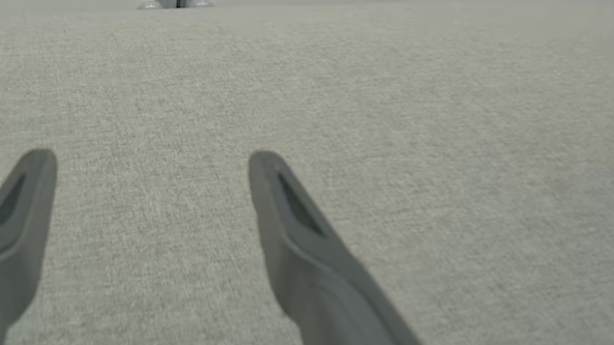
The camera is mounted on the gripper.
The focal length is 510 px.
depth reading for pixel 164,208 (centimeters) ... 18.4
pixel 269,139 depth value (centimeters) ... 23.0
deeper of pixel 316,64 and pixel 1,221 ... pixel 316,64
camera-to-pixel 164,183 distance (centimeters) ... 19.3
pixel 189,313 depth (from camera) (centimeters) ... 15.7
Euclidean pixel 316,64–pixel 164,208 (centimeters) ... 14.5
